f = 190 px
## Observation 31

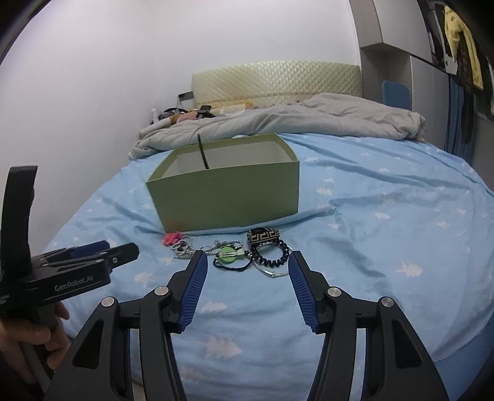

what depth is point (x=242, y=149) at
0.423 m

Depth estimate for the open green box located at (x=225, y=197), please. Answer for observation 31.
0.293 m

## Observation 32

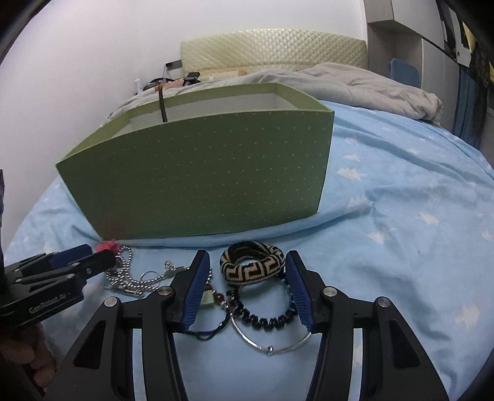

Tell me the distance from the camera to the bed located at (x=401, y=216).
0.163 m

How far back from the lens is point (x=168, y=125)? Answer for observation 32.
0.110 m

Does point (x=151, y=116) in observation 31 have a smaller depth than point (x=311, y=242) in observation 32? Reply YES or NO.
NO

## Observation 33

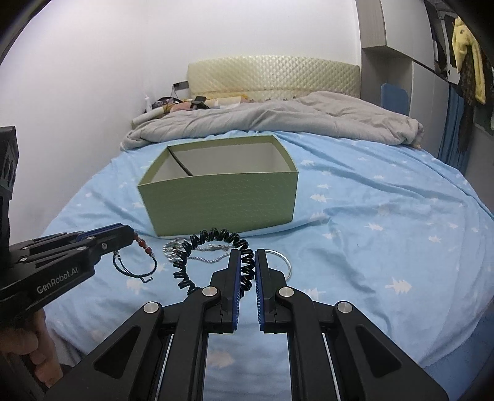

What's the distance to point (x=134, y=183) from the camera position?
0.488 m

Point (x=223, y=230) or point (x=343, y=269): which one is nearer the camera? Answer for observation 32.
point (x=343, y=269)

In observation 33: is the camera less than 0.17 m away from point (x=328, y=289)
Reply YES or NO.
NO

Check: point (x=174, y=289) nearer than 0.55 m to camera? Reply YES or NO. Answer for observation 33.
YES

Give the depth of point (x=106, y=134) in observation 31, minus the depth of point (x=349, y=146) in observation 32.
0.782 m

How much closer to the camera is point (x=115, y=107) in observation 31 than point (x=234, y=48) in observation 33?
0.277 m

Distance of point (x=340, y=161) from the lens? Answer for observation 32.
0.255 m

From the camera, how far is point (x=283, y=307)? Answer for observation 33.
0.071 m

